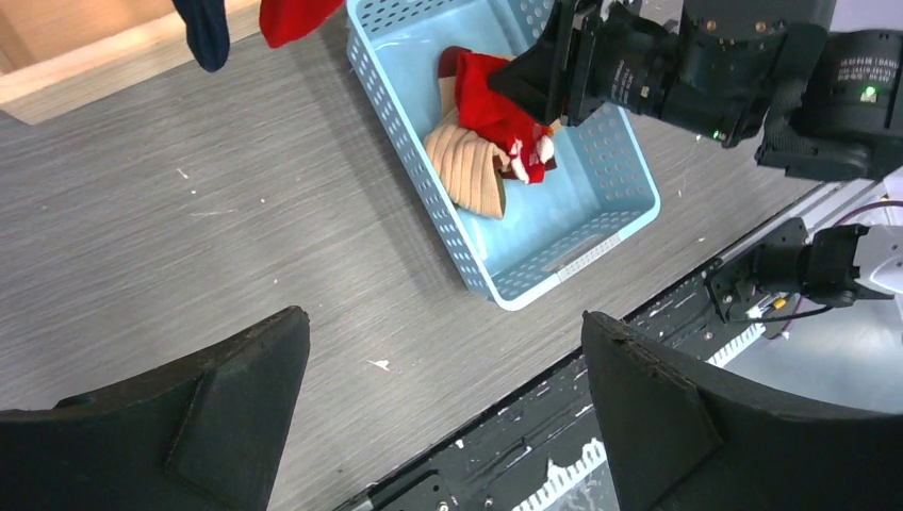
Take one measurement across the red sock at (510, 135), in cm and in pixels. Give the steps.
Real size ≈ 14.1 cm
Endpoints: (460, 54), (538, 181)
Size in the image = √((538 - 460)² + (181 - 54)²) = 149 px
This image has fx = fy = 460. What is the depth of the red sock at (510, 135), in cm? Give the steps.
Depth = focal length × real size / size in the image = 460 × 14.1 / 149 = 43.5 cm
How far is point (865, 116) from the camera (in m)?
0.252
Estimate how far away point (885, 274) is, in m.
0.459
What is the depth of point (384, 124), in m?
0.436
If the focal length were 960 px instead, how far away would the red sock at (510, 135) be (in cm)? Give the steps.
Depth = focal length × real size / size in the image = 960 × 14.1 / 149 = 90.8 cm
